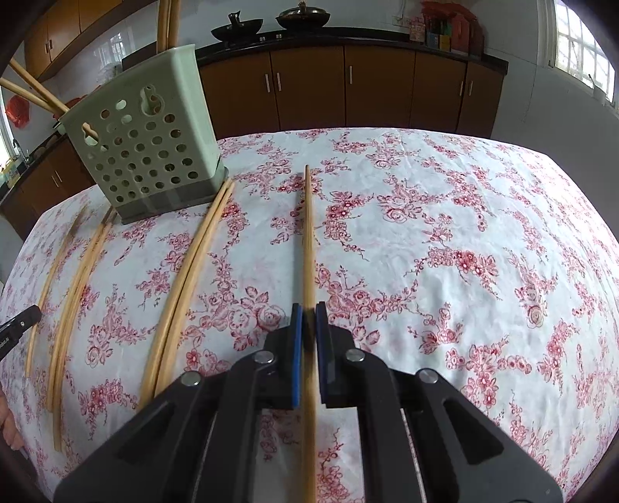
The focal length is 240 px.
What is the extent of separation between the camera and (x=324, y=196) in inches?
7.95

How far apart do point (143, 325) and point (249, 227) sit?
11.2 cm

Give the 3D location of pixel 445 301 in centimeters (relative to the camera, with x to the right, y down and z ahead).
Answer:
(8.7, 3.1, 13.1)

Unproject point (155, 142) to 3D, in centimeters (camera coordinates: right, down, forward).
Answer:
(-12.7, -9.1, 15.2)

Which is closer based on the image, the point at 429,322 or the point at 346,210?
the point at 429,322

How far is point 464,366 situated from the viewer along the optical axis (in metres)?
0.103

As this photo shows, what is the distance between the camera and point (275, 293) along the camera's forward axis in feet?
0.476

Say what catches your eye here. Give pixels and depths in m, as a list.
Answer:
- holder (154, 154): 0.159 m

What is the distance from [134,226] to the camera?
203 millimetres

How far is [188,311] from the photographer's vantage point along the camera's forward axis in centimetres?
13.9

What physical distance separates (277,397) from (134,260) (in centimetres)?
18.5

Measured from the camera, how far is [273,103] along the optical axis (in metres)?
1.118

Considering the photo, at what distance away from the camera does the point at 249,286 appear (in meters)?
0.149

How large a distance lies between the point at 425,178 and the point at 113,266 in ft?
1.045

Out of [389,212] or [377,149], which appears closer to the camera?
[389,212]

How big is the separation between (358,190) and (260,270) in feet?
0.371

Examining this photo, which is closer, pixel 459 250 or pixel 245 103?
pixel 459 250

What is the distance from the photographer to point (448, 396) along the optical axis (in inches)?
2.03
